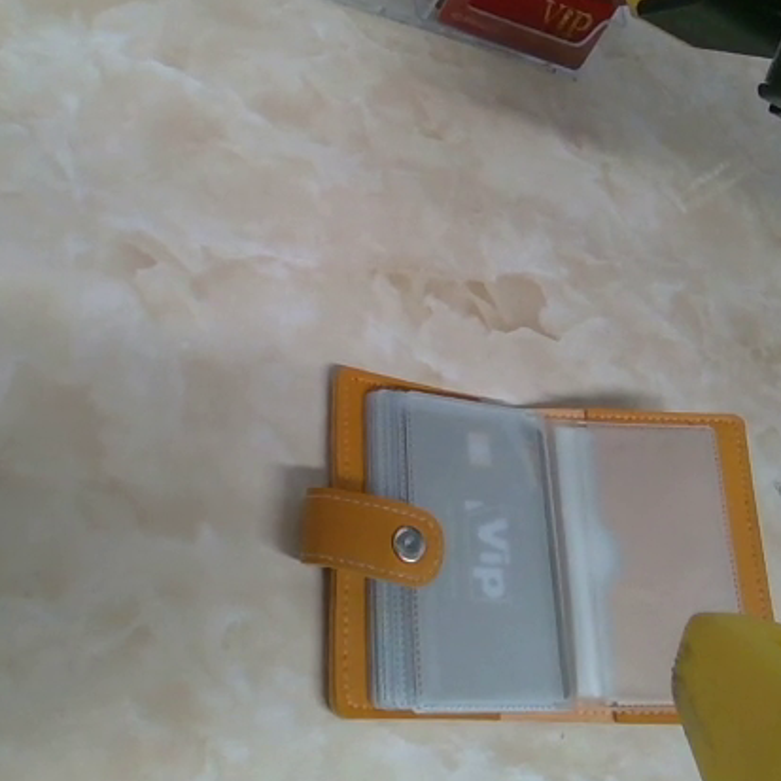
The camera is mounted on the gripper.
How far do I need to slide sideways to line up with the shiny round metal snap at (409,538) (inches)? Answer in a sentence.
Answer: That's 1.1 inches to the right.
If you want to line up with the card holder at (651,526), is it a left or a right move? Tell me briefly.
Answer: Right.
Report the distance the shiny round metal snap at (409,538) lies ahead of the fingertips along the gripper's heading. Answer in inches. Answer in a sentence.
Answer: That'd be 3.7 inches.
